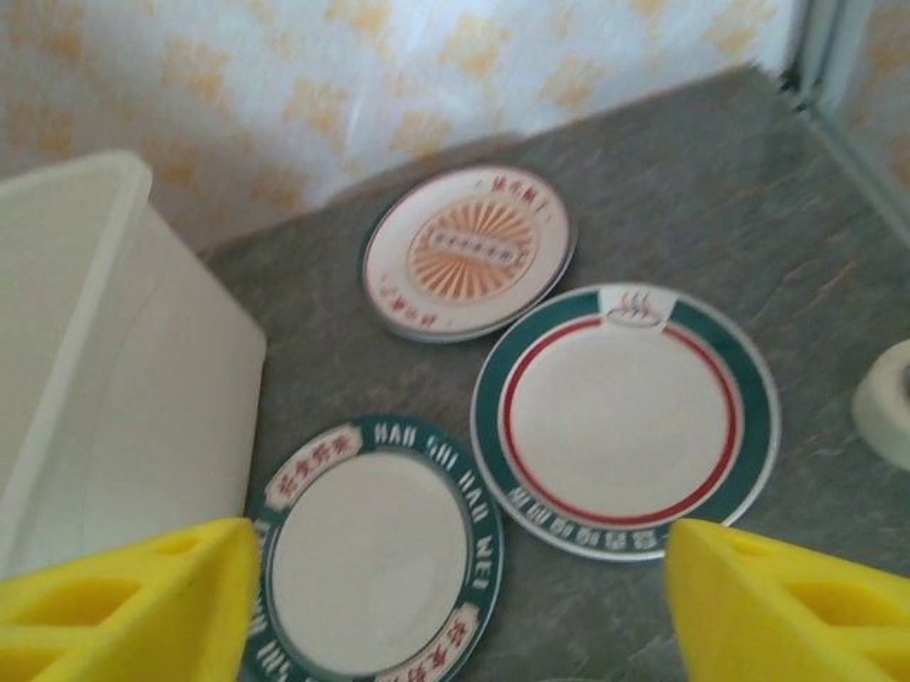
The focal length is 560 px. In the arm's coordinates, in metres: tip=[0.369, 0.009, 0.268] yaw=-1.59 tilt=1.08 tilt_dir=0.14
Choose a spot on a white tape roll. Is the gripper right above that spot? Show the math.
White tape roll: at (883, 394)
Going straight down, the gripper lands at: (603, 658)
Offset right in the image ≈ 0.162 m
Offset up in the image ≈ 0.111 m
Image right, in the arm's axes = (cos(yaw), sin(yaw)) = (cos(-1.59), sin(-1.59)) = (-0.019, -1.000)
Image up, in the arm's axes = (-sin(yaw), cos(yaw)) = (1.000, -0.019)
Move = offset right × image right + offset up × image up = 0.162 × (-0.019, -1.000) + 0.111 × (1.000, -0.019) = (0.108, -0.164) m
Target = tip + move = (0.369, 0.009) + (0.108, -0.164) = (0.477, -0.155) m
Distance to move = √(0.108² + (-0.164)²) = 0.196 m
Lined up (within 0.02 m)? 0.196 ≥ 0.02, so no
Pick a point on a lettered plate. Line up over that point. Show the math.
Lettered plate: at (475, 245)
Going straight down, the gripper lands at: (603, 658)
Offset right in the image ≈ -0.059 m
Offset up in the image ≈ 0.298 m
Image right, in the arm's axes = (cos(yaw), sin(yaw)) = (cos(-1.59), sin(-1.59)) = (-0.019, -1.000)
Image up, in the arm's axes = (-sin(yaw), cos(yaw)) = (1.000, -0.019)
Move = offset right × image right + offset up × image up = -0.059 × (-0.019, -1.000) + 0.298 × (1.000, -0.019) = (0.299, 0.053) m
Target = tip + move = (0.369, 0.009) + (0.299, 0.053) = (0.668, 0.062) m
Distance to move = √(0.299² + 0.053²) = 0.304 m
Already lined up (within 0.02 m)? 0.304 ≥ 0.02, so no
